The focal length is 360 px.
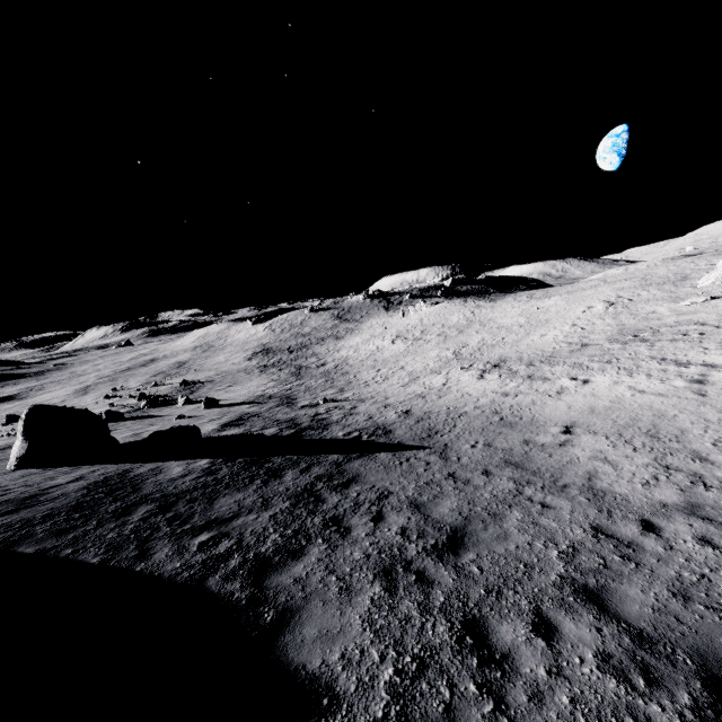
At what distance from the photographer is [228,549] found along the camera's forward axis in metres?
7.74

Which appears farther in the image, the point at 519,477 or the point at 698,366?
the point at 698,366

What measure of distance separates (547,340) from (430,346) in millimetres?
16474

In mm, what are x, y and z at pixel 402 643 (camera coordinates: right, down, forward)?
(593, 4073, 5203)

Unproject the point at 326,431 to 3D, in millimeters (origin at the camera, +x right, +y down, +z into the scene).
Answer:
(-1649, 3378, 17297)

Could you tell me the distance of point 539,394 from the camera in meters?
19.6

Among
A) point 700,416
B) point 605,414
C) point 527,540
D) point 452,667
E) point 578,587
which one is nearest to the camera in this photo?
point 452,667

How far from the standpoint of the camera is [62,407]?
52.7 feet

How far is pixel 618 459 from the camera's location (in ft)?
35.7

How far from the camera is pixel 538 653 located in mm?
4934

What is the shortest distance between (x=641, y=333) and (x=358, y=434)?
24317 millimetres

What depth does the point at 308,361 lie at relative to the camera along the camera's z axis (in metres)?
60.7

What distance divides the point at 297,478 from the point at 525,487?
6719 millimetres

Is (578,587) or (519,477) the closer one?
(578,587)

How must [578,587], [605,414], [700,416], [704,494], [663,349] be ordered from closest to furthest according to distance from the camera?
[578,587] < [704,494] < [700,416] < [605,414] < [663,349]

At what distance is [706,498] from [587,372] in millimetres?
14335

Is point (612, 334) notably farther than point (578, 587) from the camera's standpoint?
Yes

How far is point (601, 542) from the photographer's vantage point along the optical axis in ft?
24.0

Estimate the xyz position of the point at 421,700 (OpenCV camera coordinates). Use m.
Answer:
(0.74, 4.13, 4.40)

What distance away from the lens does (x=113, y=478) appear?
1224cm

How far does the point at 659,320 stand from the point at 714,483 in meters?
25.9

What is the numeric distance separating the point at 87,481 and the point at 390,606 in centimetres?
1150

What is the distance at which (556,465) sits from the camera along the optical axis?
11156 millimetres
